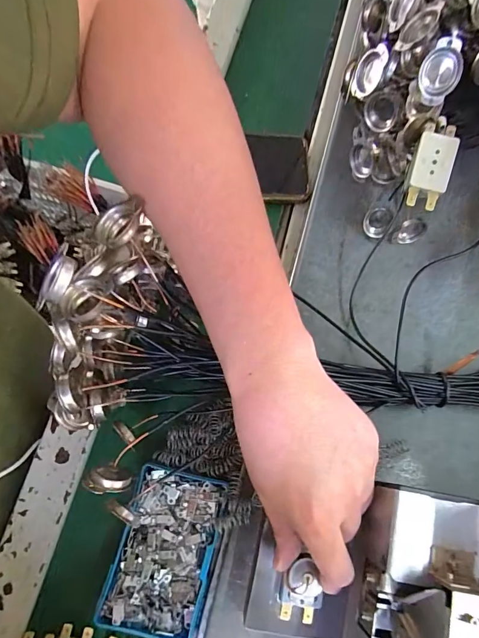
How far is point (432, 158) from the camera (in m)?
0.269
